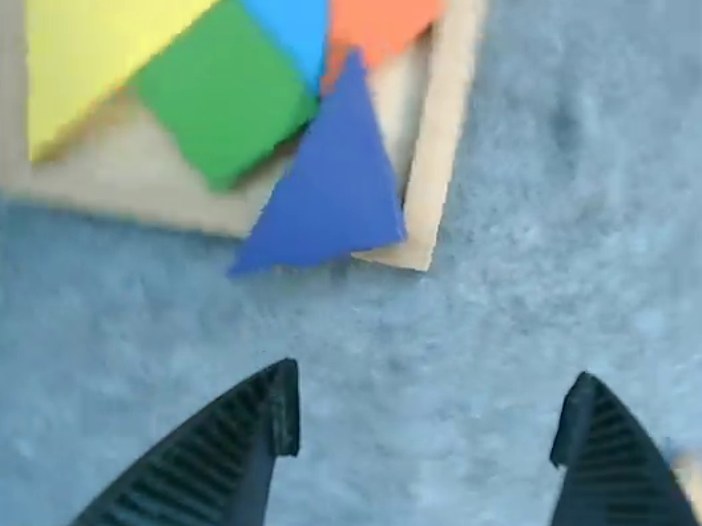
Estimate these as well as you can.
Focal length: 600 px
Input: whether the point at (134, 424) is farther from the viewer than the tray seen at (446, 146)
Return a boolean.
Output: true
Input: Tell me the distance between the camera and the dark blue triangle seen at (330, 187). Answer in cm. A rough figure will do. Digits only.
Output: 15
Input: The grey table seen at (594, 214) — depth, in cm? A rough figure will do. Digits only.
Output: 16
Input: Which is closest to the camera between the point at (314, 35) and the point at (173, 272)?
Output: point at (314, 35)
